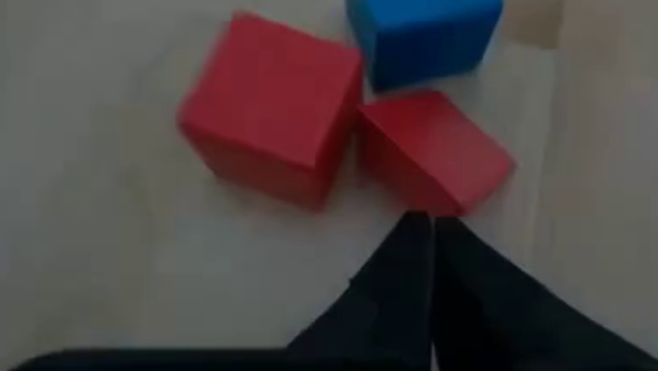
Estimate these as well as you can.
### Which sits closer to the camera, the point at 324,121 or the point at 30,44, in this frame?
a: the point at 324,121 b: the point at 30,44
a: the point at 324,121

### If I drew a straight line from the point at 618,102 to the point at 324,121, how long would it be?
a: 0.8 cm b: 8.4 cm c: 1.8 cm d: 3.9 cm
b: 8.4 cm

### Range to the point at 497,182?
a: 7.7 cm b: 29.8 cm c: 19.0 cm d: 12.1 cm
d: 12.1 cm

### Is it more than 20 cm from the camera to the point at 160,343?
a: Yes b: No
b: No

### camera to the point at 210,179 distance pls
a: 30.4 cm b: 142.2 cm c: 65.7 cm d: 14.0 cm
d: 14.0 cm

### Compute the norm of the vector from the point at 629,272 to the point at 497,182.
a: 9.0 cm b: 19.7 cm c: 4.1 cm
c: 4.1 cm

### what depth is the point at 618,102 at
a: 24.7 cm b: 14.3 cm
b: 14.3 cm

